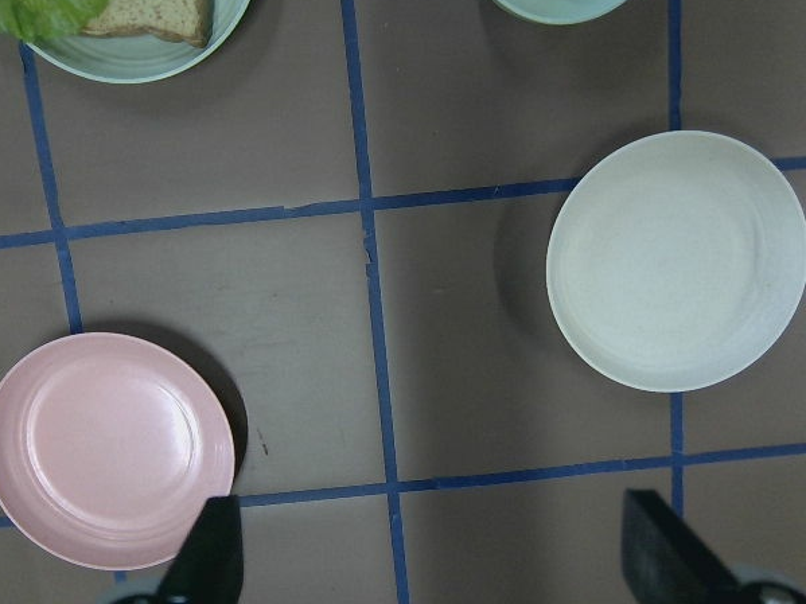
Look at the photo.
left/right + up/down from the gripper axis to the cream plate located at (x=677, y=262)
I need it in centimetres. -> The gripper should go 22.3 cm right and 3.8 cm up.
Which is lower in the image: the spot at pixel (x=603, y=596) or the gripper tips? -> The spot at pixel (x=603, y=596) is lower in the image.
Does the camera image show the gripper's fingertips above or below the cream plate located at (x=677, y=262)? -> The gripper's fingertips appear below the cream plate located at (x=677, y=262) in the camera image.
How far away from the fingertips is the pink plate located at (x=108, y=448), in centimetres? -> About 44.7 cm.
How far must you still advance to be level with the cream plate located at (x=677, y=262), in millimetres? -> That'd be 337 mm.
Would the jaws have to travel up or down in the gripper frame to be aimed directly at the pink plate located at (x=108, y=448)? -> In the tool frame, the vertical direction toward the pink plate located at (x=108, y=448) is down.
